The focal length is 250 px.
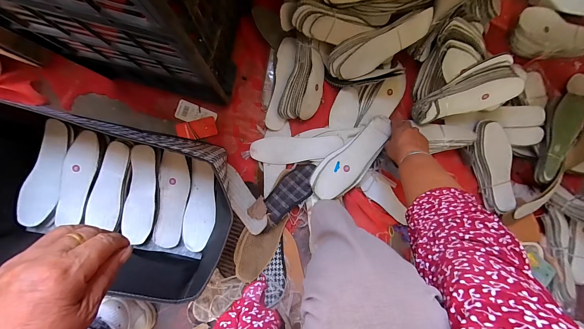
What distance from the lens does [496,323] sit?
0.168 metres

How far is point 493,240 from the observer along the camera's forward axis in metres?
0.260

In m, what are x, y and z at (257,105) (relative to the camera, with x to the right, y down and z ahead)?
(-0.084, -0.144, 0.619)

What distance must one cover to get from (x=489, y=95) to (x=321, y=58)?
1.354 ft

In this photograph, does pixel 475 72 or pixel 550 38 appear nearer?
pixel 475 72

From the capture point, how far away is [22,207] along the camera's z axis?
54.4 centimetres

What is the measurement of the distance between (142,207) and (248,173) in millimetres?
248

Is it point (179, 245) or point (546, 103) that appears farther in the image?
point (546, 103)

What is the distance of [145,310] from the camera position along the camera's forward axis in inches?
22.40

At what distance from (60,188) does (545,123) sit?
115.9cm

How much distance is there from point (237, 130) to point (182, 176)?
0.552 ft

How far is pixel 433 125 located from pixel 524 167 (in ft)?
0.978

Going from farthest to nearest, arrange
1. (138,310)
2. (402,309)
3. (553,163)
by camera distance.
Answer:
(553,163) → (138,310) → (402,309)

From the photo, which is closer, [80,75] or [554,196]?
[80,75]

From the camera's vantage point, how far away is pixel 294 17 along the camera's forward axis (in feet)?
1.744

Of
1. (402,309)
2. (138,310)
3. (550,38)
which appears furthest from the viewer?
(550,38)

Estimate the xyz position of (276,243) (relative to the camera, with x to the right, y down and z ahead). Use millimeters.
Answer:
(-38, 190, 610)

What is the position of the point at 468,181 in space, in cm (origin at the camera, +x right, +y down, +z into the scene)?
(48.1, 4.6, 68.5)

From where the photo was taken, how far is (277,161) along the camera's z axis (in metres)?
0.610

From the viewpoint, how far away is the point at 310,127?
2.075 feet

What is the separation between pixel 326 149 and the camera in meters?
0.611

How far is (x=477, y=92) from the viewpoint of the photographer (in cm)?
60.2

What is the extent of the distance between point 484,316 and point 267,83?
1.838 feet
